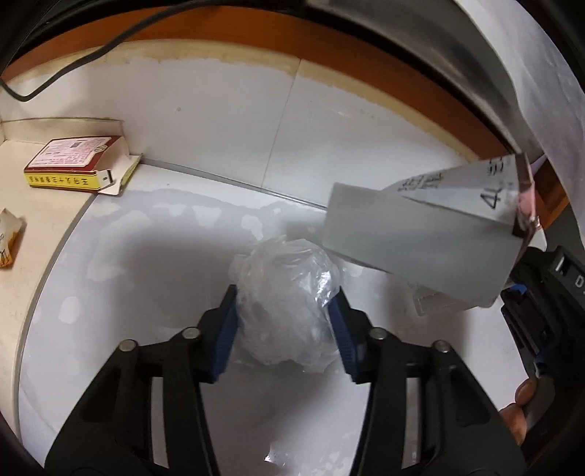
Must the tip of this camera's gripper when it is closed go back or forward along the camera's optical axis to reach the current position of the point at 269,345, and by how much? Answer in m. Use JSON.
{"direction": "back", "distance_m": 0.028}

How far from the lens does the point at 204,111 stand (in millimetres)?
143

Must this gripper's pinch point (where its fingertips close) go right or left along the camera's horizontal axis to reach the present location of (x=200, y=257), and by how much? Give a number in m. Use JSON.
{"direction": "left", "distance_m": 0.054}

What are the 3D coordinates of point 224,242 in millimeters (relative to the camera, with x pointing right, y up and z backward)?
(-42, -7, -147)

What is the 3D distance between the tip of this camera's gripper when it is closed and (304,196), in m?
0.09

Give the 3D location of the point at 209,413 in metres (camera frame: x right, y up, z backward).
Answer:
(-0.039, -0.092, -0.082)

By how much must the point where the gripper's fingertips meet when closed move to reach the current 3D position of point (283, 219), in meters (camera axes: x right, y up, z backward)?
(-0.003, 0.045, -0.044)

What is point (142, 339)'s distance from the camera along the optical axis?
0.306 ft

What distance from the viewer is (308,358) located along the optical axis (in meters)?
0.10

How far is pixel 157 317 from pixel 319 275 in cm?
9.2

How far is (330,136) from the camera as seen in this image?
0.496 ft

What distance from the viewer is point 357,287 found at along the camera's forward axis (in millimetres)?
157

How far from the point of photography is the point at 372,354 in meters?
0.07

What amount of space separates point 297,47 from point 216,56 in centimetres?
5.4

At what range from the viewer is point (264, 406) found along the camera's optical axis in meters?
0.09

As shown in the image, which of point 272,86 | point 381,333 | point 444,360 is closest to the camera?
point 444,360

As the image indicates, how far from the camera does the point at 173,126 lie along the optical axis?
0.15 m

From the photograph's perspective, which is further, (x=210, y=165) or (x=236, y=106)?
(x=210, y=165)

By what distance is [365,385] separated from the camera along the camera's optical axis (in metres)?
0.11

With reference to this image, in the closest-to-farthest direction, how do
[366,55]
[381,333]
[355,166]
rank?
1. [381,333]
2. [366,55]
3. [355,166]

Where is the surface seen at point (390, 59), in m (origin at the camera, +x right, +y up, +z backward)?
(0.063, 0.106, -0.097)

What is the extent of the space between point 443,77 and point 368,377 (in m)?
0.17

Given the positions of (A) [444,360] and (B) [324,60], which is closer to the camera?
(A) [444,360]

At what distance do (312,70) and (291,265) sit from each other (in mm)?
120

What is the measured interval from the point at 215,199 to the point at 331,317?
12.0 cm

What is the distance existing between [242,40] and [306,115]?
71 millimetres

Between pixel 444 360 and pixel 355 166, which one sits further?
pixel 355 166
